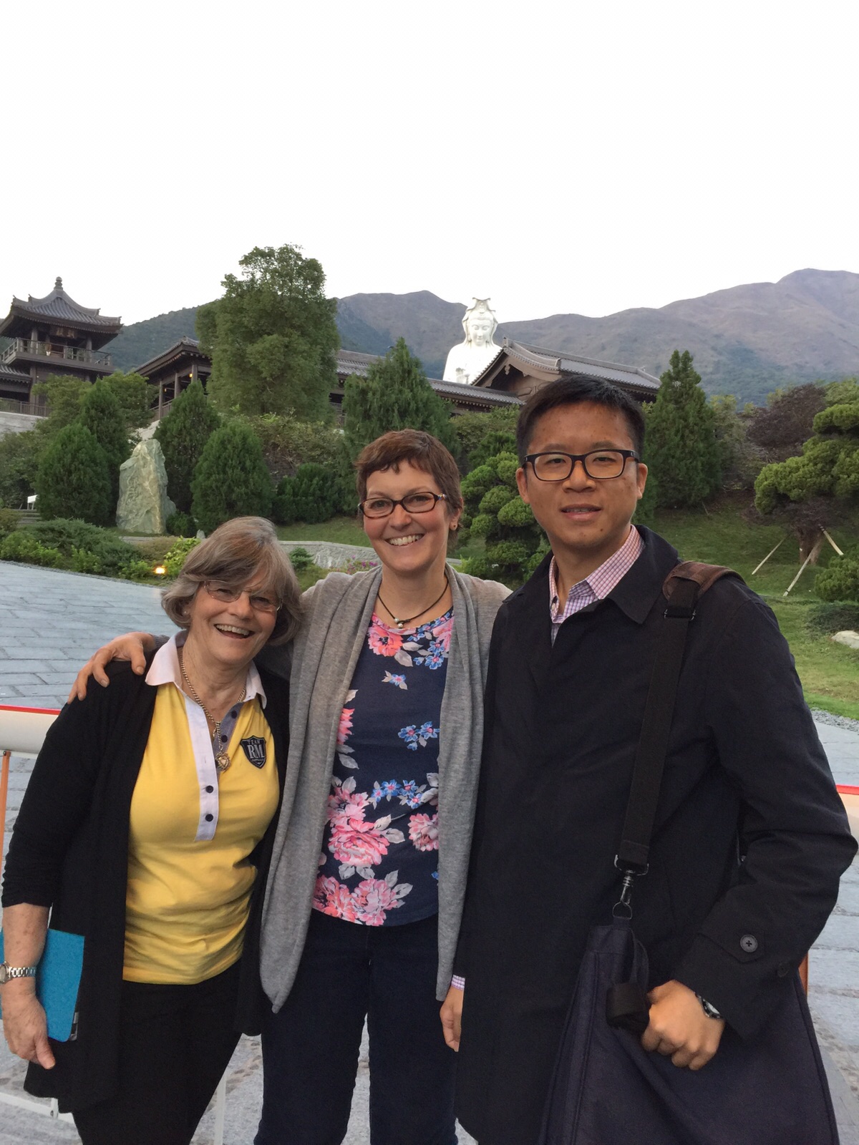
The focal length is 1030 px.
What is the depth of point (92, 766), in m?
1.34
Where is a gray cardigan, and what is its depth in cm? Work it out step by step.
Pixel: (316, 758)
Edges: (278, 1009), (447, 569)
Size in pixels = √((447 - 278)² + (1009 - 569)²) = 471 px
True size ≈ 64.9 cm
Distance = focal length · true size / size in pixels = 1030 · 64.9 / 471 = 141.9 cm
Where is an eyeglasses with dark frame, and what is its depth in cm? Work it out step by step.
Pixel: (589, 464)
Edges: (526, 464), (638, 459)
Size in pixels = √((638 - 526)² + (464 - 459)²) = 112 px
True size ≈ 13.9 cm
Distance = focal length · true size / size in pixels = 1030 · 13.9 / 112 = 127.8 cm
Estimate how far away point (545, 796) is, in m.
1.19
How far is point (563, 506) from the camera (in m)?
1.27
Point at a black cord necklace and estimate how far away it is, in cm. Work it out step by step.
Pixel: (416, 614)
Edges: (389, 615), (447, 590)
Size in pixels = √((447 - 389)² + (615 - 590)²) = 63 px
True size ≈ 9.4 cm
Distance = focal length · true size / size in pixels = 1030 · 9.4 / 63 = 153.7 cm
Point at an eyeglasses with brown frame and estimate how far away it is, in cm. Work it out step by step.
Pixel: (406, 503)
Edges: (358, 509), (447, 498)
Size in pixels = √((447 - 358)² + (509 - 498)²) = 90 px
True size ≈ 12.9 cm
Distance = focal length · true size / size in pixels = 1030 · 12.9 / 90 = 147.6 cm
